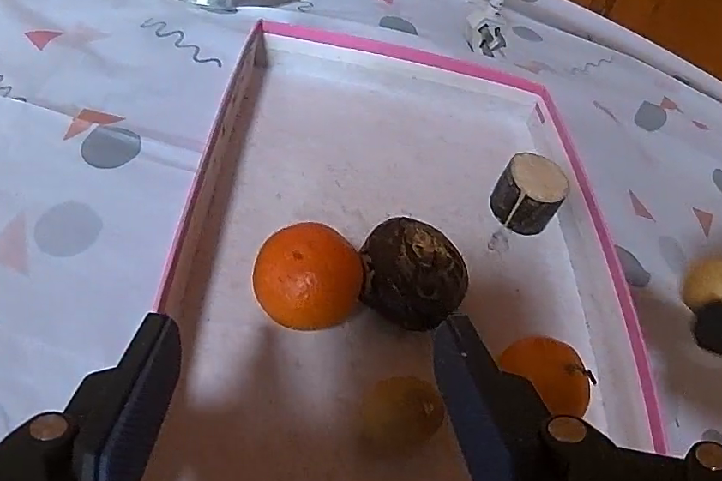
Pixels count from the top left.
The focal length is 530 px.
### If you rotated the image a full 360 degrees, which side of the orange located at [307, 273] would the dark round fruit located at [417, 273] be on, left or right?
Right.

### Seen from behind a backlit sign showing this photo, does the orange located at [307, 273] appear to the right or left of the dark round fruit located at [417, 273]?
Right.

